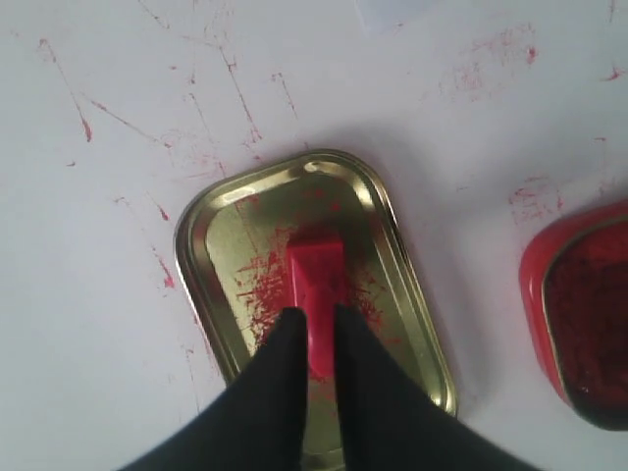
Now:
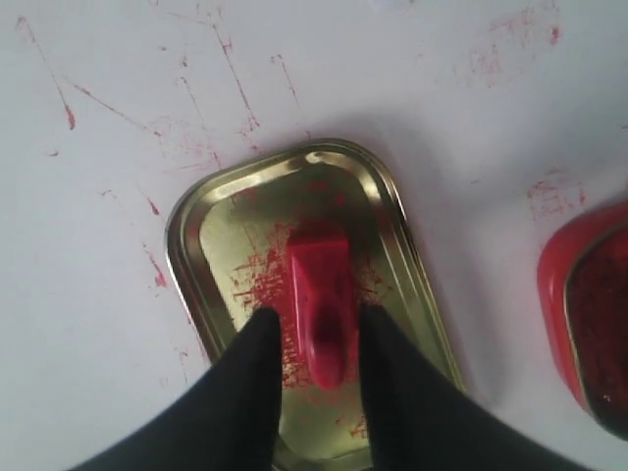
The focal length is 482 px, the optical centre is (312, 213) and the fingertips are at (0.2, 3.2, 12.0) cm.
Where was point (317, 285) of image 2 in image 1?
[315, 286]
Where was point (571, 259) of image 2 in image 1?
[548, 260]
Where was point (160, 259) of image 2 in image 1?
[169, 262]
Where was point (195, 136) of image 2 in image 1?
[202, 148]
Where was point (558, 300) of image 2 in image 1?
[537, 298]
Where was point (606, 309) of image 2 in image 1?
[583, 307]
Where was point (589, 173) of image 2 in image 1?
[565, 180]
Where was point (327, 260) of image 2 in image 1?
[324, 262]
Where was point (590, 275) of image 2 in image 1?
[566, 275]
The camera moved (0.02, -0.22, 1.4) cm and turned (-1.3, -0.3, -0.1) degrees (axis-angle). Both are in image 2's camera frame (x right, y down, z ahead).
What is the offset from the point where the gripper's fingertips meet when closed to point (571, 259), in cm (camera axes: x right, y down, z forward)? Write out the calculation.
In image 1: (548, 260)
Lens distortion: small
Without the rotation = (548, 260) rotated by (1.3, 0.3, 0.1) degrees = (551, 250)
Shift in x = 551 - 571 = -20 px
Pixels from centre = 551 - 312 = 239 px
Depth = (focal length * move right - pixels from centre * move ahead) / shift = (482 * 0.02 - 239 * 1.4) / (-20) = (9.64 - 334.6) / (-20) = -324.96 / (-20) = 16.2 cm
Right of the camera = (x - centre x) * depth / focal length = (571 - 312) * 16.2 / 482 = 8.7 cm
Down from the camera = (y - centre y) * depth / focal length = (259 - 213) * 16.2 / 482 = 1.5 cm
Offset = (right, down, depth) - fingertips = (8.7, 1.5, 16.2) - (0.2, 3.2, 12.0) = (8.5, -1.7, 4.2) cm
Between the fingers? no
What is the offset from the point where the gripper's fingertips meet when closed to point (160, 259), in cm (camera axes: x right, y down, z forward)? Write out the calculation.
In image 1: (169, 262)
Lens distortion: small
Without the rotation = (169, 262) rotated by (1.3, 0.3, 0.1) degrees = (172, 251)
Shift in x = 172 - 160 = 12 px
Pixels from centre = 172 - 312 = -140 px
Depth = (focal length * move right - pixels from centre * move ahead) / shift = (482 * 0.02 - (-140) * 1.4) / 12 = (9.64 - (-196)) / 12 = 205.64 / 12 = 17.1 cm
Right of the camera = (x - centre x) * depth / focal length = (160 - 312) * 17.1 / 482 = -5.4 cm
Down from the camera = (y - centre y) * depth / focal length = (259 - 213) * 17.1 / 482 = 1.6 cm
Offset = (right, down, depth) - fingertips = (-5.4, 1.6, 17.1) - (0.2, 3.2, 12.0) = (-5.6, -1.6, 5.1) cm
Between the fingers? no
